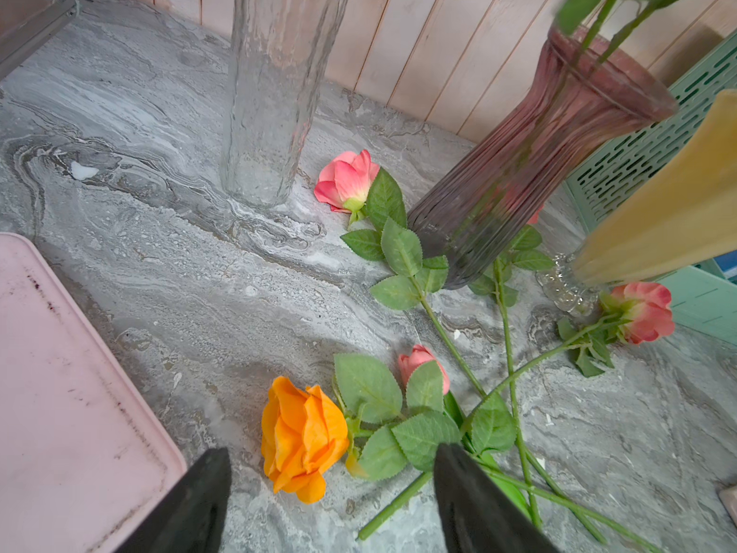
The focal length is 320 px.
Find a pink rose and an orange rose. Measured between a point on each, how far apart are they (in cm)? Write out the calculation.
Pink rose: pixel (348, 174), depth ≈ 32.6 cm
Orange rose: pixel (304, 424), depth ≈ 18.6 cm
Gap in the image plane ≈ 18.2 cm
Depth gap = 32.6 - 18.6 = 14.0 cm
Straight-line distance = √(gap in the image plane² + depth gap²) = √(18.2² + 14.0²) = 23.0 cm
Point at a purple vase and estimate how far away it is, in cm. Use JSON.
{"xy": [589, 102], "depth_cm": 19.9}
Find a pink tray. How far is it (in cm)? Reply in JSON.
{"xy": [37, 455], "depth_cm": 15.9}
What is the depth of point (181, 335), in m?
0.24
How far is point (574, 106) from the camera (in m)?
0.21
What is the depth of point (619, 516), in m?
0.28
